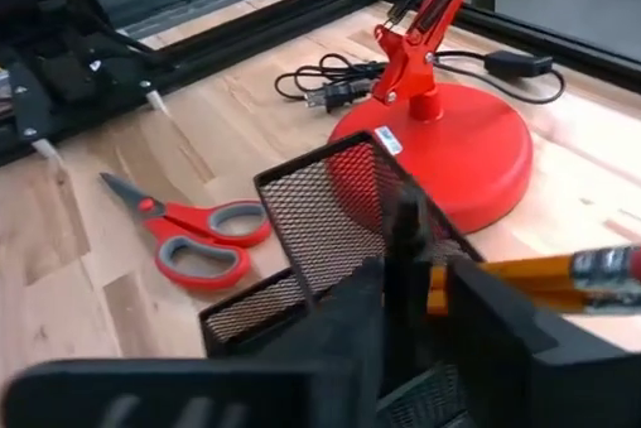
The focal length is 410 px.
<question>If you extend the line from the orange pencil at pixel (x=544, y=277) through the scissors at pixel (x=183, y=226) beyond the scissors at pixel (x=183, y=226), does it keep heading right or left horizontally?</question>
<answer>left</answer>
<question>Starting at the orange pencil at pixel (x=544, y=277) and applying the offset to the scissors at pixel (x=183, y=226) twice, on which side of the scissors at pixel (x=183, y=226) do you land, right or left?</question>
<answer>left</answer>
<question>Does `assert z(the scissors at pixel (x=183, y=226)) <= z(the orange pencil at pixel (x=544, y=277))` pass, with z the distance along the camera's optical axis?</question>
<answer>no</answer>
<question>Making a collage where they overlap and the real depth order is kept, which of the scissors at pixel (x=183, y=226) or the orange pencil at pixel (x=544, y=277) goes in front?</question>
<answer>the orange pencil</answer>
